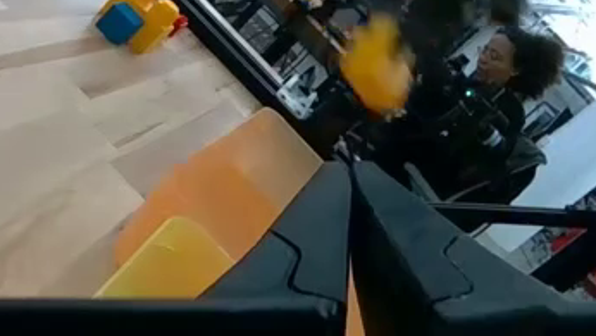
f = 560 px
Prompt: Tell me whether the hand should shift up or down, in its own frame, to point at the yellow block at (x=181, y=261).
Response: Move the gripper down.

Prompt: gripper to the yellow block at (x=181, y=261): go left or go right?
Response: It's left for the yellow block at (x=181, y=261).

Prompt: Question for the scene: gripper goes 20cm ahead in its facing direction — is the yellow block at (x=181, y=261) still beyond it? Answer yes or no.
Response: no

